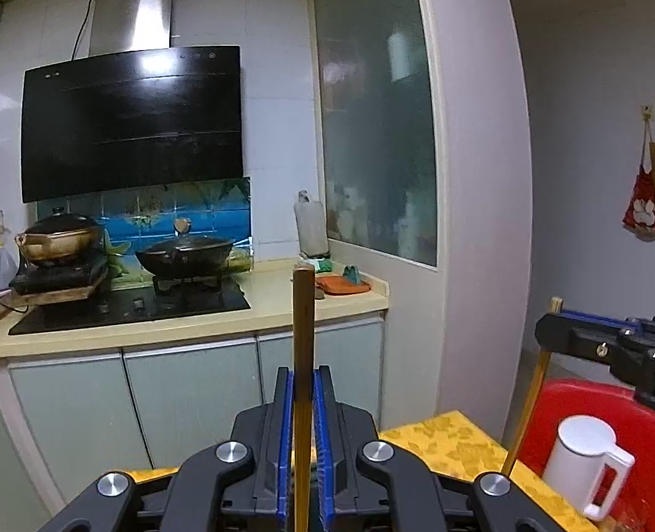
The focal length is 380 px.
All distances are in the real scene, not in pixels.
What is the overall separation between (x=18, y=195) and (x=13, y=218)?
0.098m

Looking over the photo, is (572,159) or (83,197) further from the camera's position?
(572,159)

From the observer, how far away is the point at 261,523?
5.9 centimetres

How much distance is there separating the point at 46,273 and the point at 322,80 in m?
1.244

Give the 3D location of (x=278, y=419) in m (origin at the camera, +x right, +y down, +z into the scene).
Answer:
(-0.012, 0.039, 0.090)

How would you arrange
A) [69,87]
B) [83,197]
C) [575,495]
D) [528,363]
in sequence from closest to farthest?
1. [575,495]
2. [69,87]
3. [83,197]
4. [528,363]

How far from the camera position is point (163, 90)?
1.148 m

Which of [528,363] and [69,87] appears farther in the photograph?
[528,363]

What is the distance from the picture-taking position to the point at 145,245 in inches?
52.64

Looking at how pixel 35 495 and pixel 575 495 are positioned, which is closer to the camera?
pixel 575 495

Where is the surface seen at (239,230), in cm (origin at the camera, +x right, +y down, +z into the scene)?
(-34.6, -14.3, 146.6)

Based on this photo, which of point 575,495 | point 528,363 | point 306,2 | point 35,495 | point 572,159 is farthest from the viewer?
point 528,363

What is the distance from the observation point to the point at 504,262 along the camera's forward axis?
2.946 ft

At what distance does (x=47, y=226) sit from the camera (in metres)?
0.900

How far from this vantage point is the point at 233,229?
1.456 m

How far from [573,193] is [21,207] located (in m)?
2.655

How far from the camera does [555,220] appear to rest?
1.901 meters

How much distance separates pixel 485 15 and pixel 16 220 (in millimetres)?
1744

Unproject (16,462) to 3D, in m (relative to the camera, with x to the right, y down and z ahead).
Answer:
(-0.929, 0.584, 0.722)

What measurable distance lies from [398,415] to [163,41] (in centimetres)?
154.6

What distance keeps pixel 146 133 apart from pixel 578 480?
1.560 meters

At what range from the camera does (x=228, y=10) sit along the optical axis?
129.2 centimetres

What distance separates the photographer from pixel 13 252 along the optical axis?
1092 mm
